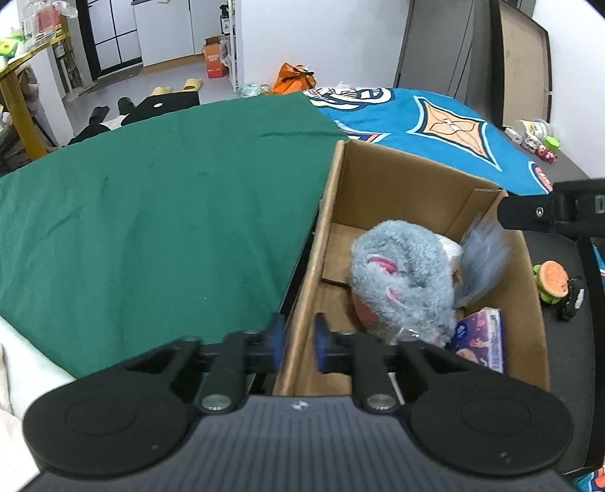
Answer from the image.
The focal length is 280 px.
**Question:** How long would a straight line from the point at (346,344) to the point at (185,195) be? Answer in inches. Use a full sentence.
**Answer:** The vector from the point at (346,344) to the point at (185,195) has a length of 11.1 inches.

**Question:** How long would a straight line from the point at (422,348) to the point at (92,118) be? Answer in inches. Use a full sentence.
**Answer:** The vector from the point at (422,348) to the point at (92,118) has a length of 78.3 inches.

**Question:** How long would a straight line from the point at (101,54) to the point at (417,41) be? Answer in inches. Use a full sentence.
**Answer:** The vector from the point at (101,54) to the point at (417,41) has a length of 112.4 inches.

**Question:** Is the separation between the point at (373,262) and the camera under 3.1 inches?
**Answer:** No

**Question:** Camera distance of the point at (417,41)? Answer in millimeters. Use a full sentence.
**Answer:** In this image, the depth of the point at (417,41) is roughly 1083 millimeters.

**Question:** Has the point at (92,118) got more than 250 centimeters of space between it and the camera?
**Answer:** No

